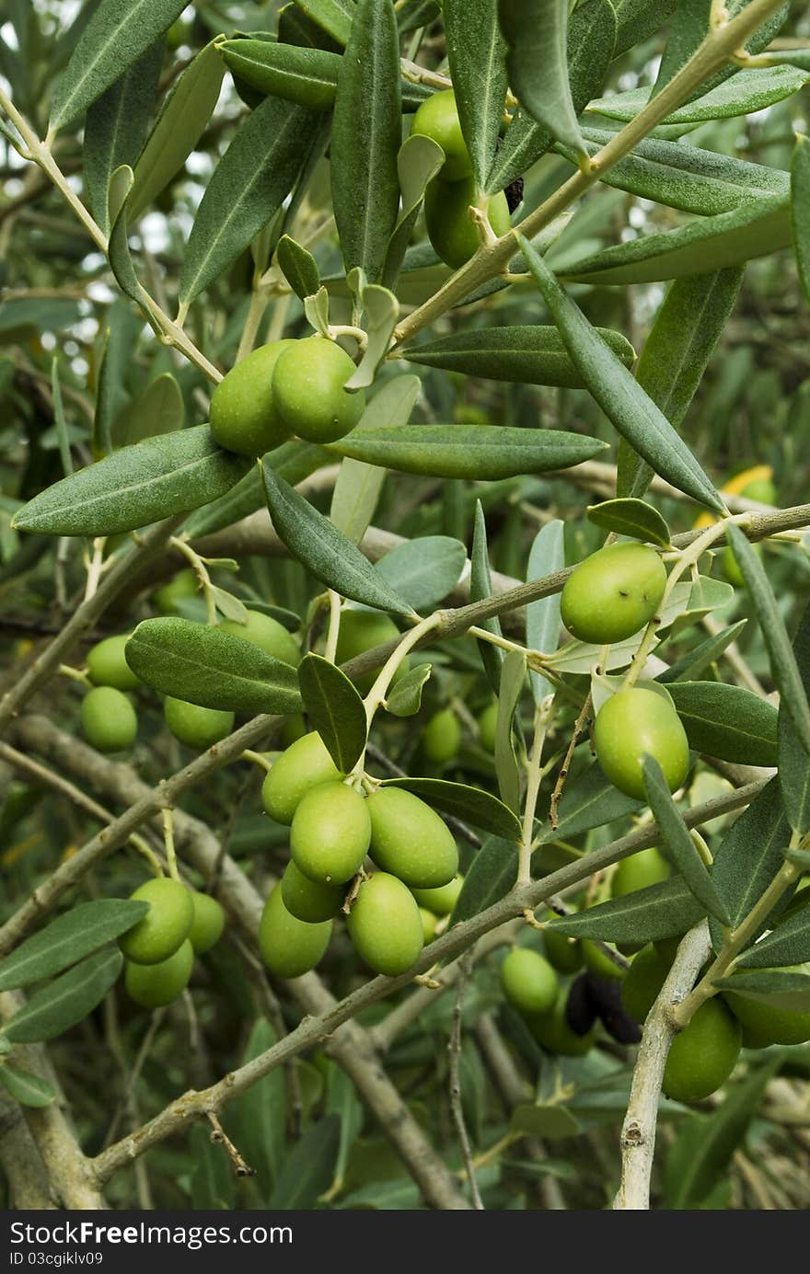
If I'm looking through this camera, how far away is the thick woody branch at 654,1074? about 38.8 cm
Is the narrow green leaf at 620,391 out past 70 cm from the camera? Write 1 for yes and 0 for no. 0
Report the point-to-point distance between the narrow green leaf at 620,391 and the pair of olives at 455,186. about 6.1 cm
How much distance separates the camera from the ripe green olive at 248,404? about 37.0 cm
How far from the olive cluster at 341,866 is the thick woody branch at 654,1074? about 8.1 cm
Roughly how much farther back than the spot at pixel 679,307 is the spot at pixel 4,975? about 9.4 cm
what depth is the olive cluster at 341,866 at about 36.1 cm
From where this photo was taken, how far away is the pair of olives at 455,186? about 38.9 cm
